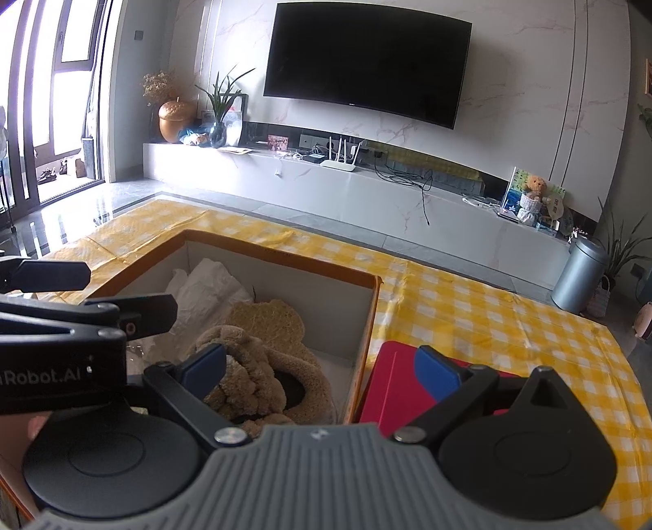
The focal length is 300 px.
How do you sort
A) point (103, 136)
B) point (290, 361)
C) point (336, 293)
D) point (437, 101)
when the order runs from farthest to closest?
point (103, 136)
point (437, 101)
point (336, 293)
point (290, 361)

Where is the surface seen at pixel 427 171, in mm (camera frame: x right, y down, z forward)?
(641, -624, 1700)

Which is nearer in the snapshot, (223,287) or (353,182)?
(223,287)

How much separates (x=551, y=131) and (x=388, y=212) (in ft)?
3.824

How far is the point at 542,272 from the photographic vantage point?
1448 millimetres

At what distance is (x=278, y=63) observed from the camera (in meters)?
1.555

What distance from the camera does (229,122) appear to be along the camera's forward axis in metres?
1.879

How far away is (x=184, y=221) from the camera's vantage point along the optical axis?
1.902 feet

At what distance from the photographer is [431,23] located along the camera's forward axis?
115.7 centimetres

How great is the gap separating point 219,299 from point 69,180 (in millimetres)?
2924

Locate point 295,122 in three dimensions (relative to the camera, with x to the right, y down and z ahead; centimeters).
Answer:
(-17.1, -98.8, 180.6)

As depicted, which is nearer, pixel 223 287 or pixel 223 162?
pixel 223 287

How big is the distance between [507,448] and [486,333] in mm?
415

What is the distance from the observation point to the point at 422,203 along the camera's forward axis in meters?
1.552

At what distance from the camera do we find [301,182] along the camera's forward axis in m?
1.732

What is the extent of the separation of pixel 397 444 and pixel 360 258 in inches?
19.60

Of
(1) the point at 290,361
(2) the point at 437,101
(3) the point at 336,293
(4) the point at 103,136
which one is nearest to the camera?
(1) the point at 290,361

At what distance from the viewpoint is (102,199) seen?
66.86 inches

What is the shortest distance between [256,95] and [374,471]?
2.179 m

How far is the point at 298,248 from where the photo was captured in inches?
21.55

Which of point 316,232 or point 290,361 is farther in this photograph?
point 316,232

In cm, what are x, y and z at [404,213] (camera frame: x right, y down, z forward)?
(45.3, -33.5, 161.0)

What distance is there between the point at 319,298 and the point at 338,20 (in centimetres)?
180.5
